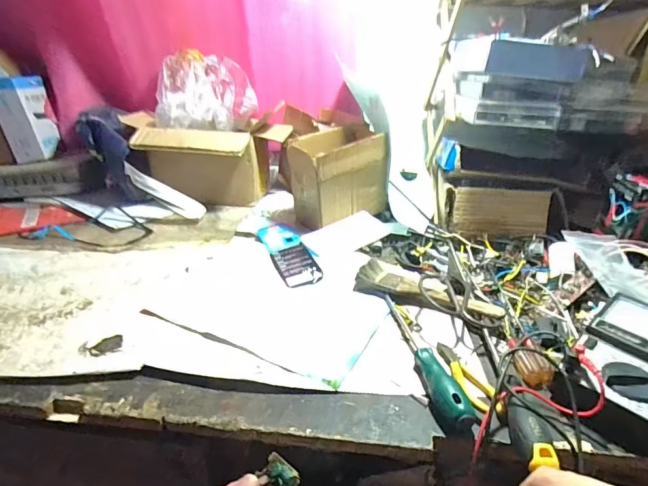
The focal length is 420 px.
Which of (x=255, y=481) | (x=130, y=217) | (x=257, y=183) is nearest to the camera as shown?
(x=255, y=481)

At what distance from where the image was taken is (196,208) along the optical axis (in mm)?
765

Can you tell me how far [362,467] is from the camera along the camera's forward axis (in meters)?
0.48

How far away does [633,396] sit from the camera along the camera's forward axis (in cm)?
37.1

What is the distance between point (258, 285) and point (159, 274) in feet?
0.52

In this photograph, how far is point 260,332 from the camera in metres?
0.49

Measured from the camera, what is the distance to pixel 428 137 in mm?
867

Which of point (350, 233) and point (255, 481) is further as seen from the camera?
point (350, 233)

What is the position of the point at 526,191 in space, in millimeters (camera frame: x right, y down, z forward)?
(306, -77, 630)

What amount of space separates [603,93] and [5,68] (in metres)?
1.02

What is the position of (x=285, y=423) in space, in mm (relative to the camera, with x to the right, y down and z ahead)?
(-35, 167, 386)

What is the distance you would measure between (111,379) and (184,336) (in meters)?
0.09

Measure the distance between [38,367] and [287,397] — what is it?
0.892ft

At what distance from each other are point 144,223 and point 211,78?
315 millimetres

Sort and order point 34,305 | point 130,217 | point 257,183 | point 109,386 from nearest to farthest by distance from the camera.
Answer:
1. point 109,386
2. point 34,305
3. point 130,217
4. point 257,183

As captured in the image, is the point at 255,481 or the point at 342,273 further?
the point at 342,273

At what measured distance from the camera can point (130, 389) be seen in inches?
16.35

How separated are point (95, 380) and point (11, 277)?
0.30m

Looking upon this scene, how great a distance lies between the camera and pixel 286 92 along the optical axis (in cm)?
91.1

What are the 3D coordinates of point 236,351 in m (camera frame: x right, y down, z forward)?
(-0.097, 0.120, 0.463)

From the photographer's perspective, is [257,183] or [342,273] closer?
[342,273]

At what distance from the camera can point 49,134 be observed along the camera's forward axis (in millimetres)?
864

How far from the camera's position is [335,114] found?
893 millimetres
